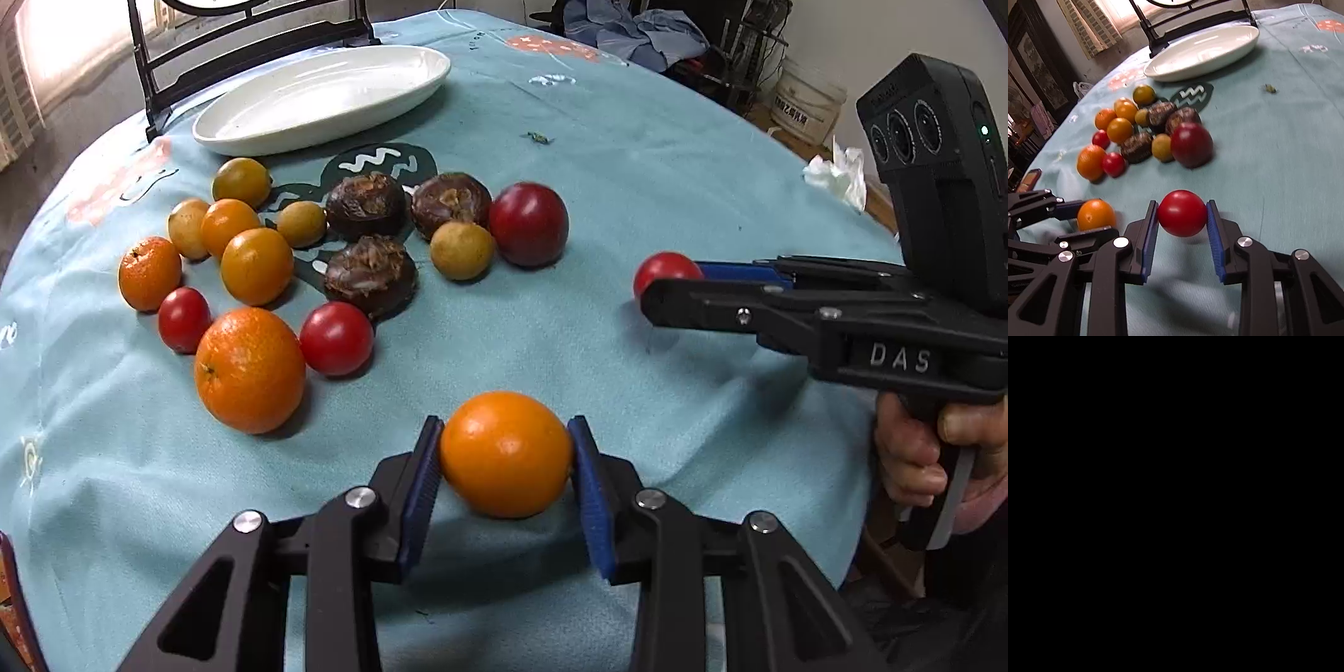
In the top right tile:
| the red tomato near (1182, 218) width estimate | 0.031 meters |
